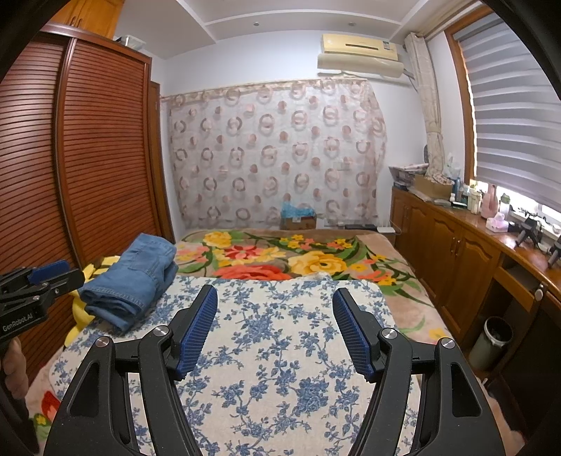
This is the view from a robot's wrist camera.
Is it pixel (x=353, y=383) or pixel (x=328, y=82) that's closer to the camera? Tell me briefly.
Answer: Of pixel (x=353, y=383) and pixel (x=328, y=82), the camera is closer to pixel (x=353, y=383).
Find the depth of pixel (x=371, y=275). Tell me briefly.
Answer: Along the camera's viewing axis, pixel (x=371, y=275) is 97.6 cm out.
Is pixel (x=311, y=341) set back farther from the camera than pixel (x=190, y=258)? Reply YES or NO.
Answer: NO
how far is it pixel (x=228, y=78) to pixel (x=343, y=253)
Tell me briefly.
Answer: Pixel (x=228, y=78) and pixel (x=343, y=253) sit about 203.3 cm from each other.
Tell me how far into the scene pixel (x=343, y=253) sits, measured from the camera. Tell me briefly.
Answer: The estimated depth of pixel (x=343, y=253) from the camera is 123.1 cm.
